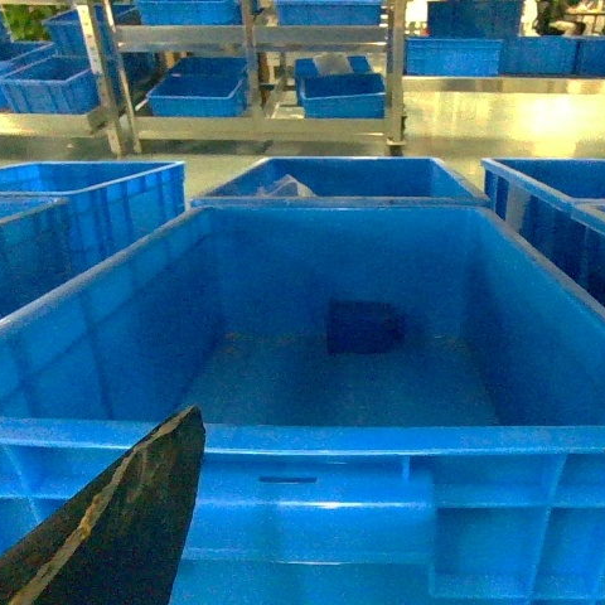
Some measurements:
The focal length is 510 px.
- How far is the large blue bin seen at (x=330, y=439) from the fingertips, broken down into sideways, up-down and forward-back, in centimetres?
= left by 2.0; down by 5.4; forward by 5.2
